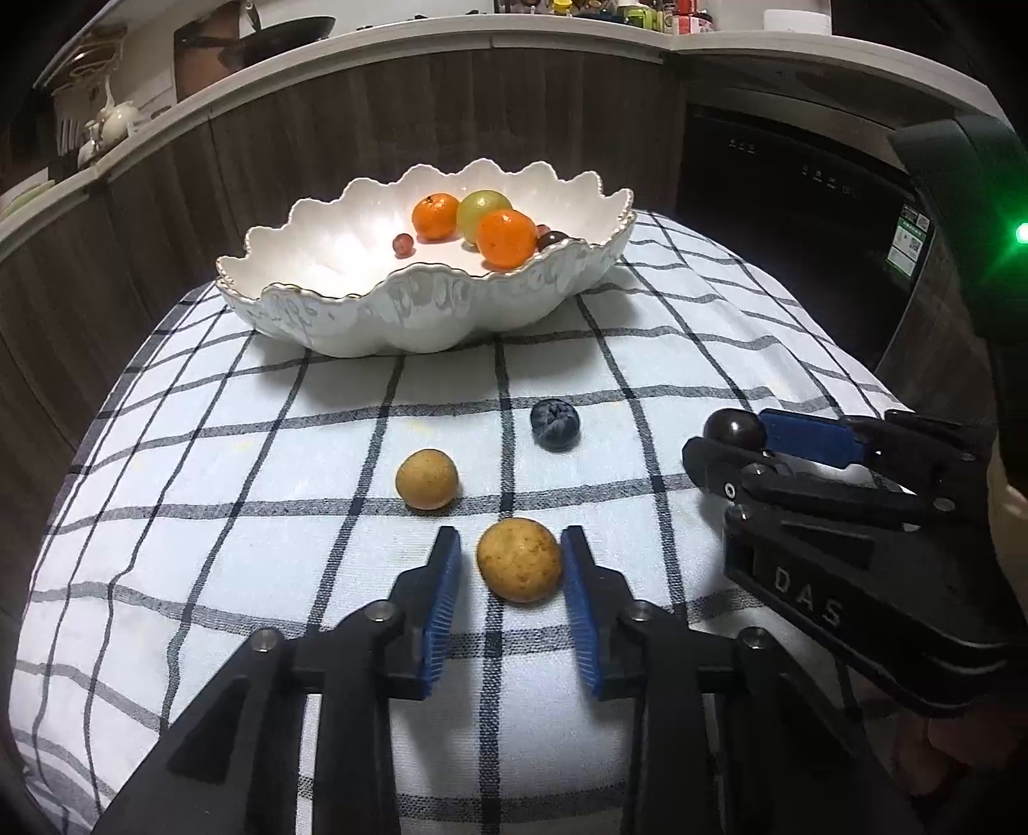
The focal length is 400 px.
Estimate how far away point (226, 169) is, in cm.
52.4
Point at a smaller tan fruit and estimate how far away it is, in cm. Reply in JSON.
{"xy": [426, 480], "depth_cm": 13.6}
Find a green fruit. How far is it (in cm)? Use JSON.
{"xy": [483, 201], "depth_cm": 26.9}
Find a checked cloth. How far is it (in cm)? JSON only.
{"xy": [226, 500], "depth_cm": 15.0}
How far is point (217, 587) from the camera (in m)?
0.119
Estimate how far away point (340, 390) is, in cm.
19.8
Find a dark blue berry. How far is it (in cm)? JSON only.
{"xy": [554, 419], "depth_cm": 16.0}
